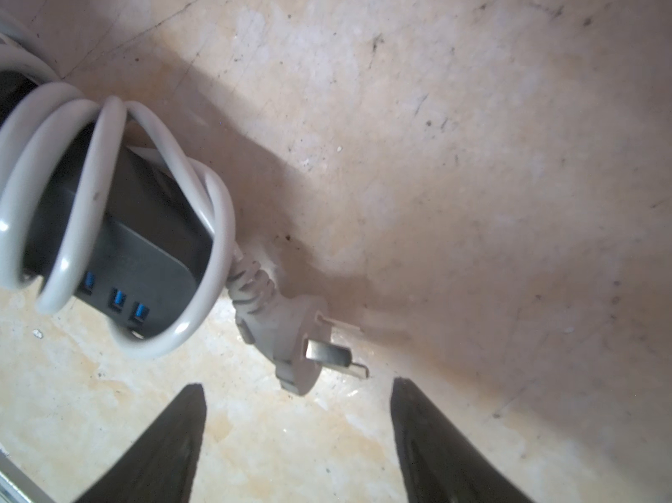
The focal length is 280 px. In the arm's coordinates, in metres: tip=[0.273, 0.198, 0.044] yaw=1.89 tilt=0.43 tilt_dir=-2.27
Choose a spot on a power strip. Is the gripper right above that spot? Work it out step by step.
Power strip: pixel (150, 226)
Going straight down, the gripper lands at: (303, 388)
Gap right in the image: about -0.048 m
Gap up in the image: about 0.056 m
Image right, in the arm's axes = (cos(yaw), sin(yaw)) = (cos(1.89), sin(1.89)) = (-0.314, 0.949)
Image up, in the arm's axes = (-sin(yaw), cos(yaw)) = (-0.949, -0.314)
Move = gap right * image right + gap up * image up = -0.048 * (-0.314, 0.949) + 0.056 * (-0.949, -0.314) = (-0.038, -0.063) m
Target = tip + move = (0.273, 0.198) + (-0.038, -0.063) = (0.235, 0.135) m
Length of the move = sqrt((-0.038)^2 + (-0.063)^2) = 0.074 m
Lined up (within 0.02 m)? 0.074 >= 0.02, so no
